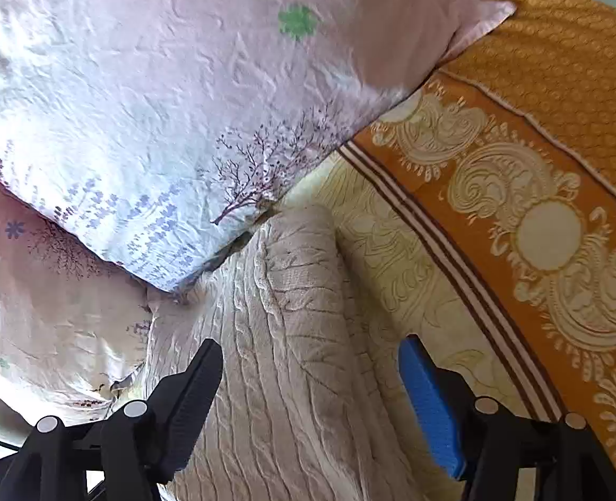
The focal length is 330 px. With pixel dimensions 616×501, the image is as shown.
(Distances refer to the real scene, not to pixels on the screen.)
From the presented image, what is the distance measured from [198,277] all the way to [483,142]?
0.286 meters

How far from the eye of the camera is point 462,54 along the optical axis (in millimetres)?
209

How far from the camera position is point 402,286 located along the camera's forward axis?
7.12 inches

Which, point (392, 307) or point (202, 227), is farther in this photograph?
point (202, 227)

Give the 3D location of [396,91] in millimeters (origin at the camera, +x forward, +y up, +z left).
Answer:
(219, 120, -66)

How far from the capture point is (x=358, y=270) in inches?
8.04

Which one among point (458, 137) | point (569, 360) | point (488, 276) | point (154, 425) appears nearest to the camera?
point (154, 425)

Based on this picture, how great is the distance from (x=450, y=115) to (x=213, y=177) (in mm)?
176

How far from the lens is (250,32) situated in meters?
0.156

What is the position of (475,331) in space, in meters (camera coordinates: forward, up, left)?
(0.145, -0.040, -0.084)

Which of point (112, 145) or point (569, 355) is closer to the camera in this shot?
point (569, 355)

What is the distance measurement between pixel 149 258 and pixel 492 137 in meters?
0.308

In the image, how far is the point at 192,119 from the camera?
18.9 cm

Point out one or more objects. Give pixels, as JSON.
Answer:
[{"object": "sweater", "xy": [291, 381]}]

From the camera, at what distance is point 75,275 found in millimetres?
300

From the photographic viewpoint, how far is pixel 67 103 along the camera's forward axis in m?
0.161

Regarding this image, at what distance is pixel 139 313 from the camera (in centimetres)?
35.9

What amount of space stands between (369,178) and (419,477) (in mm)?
198
